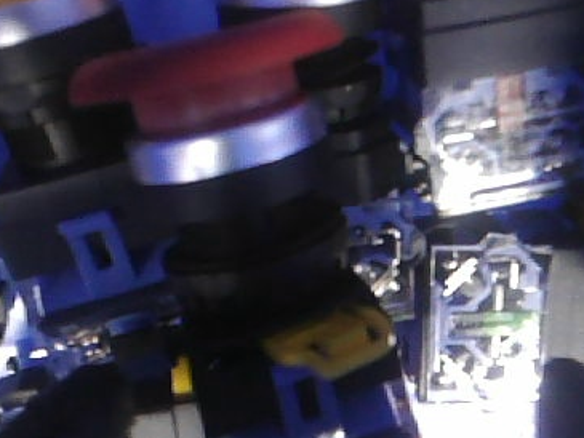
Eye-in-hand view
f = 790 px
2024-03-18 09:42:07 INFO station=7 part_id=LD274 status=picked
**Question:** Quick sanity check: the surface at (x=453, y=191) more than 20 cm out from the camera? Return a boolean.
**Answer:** False

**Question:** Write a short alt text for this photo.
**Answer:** A blurry close-up of a red mushroom-head push button with a black body, among blue plastic parts and clear components.

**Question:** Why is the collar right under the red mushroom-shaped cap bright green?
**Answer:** The collar under the red cap isn't green; it's a shiny silver color.

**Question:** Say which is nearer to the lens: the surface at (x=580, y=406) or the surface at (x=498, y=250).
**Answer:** surface at (x=580, y=406)

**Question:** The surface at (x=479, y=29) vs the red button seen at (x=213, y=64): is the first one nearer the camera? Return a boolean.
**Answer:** False

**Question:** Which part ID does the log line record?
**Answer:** The log line records part ID LD274.

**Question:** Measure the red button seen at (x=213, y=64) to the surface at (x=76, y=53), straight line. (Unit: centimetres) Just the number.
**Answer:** 2.6

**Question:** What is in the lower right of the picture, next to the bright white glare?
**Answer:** A clear rectangular component

